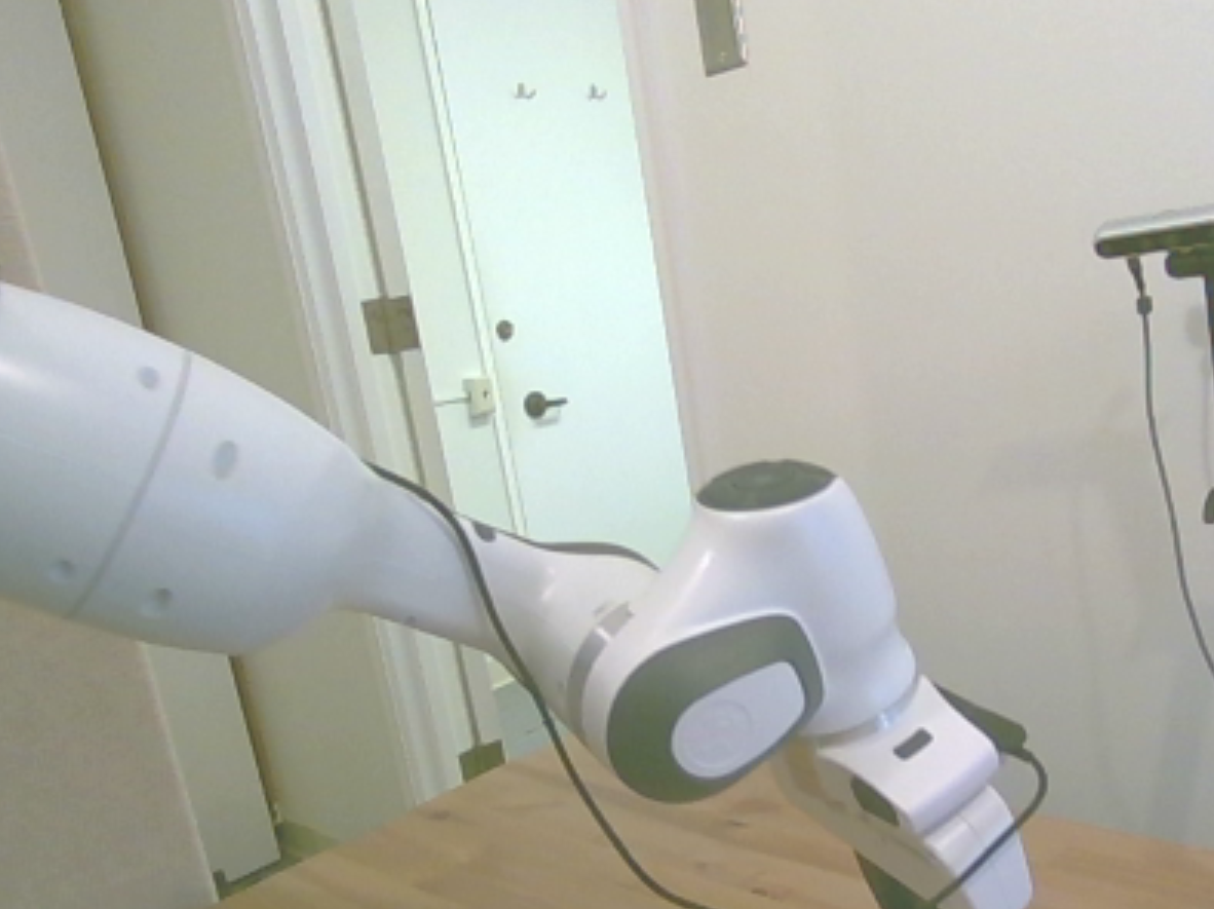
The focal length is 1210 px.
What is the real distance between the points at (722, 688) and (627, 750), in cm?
5.2
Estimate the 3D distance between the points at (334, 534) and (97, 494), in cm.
8.3
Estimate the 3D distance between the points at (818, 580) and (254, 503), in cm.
25.3
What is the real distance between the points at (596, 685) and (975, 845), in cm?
20.6
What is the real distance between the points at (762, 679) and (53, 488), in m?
0.290
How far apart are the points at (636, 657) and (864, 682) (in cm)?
12.4
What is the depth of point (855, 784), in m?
0.615
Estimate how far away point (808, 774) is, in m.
0.641
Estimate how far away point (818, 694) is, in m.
0.583
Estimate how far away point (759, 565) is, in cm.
56.6
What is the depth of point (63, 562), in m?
0.411
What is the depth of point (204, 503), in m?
0.419
